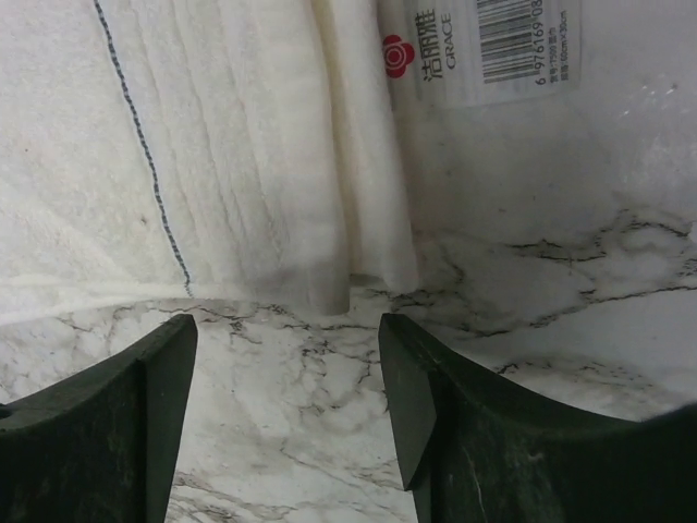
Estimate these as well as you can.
**Question:** I'd like the distance from the camera to the point at (117, 126). Give it in mm. Digits only.
**Answer:** 159

**Question:** What's the distance from my viewpoint to the point at (9, 415) in mm? Digits only.
**Answer:** 69

**Question:** Tell me if the point at (127, 58) is farther away than the point at (306, 36). True or false?
**Answer:** true

**Question:** Is the point at (121, 24) nearer to the camera than the point at (135, 208), or the other way round?
**Answer:** point at (121, 24)

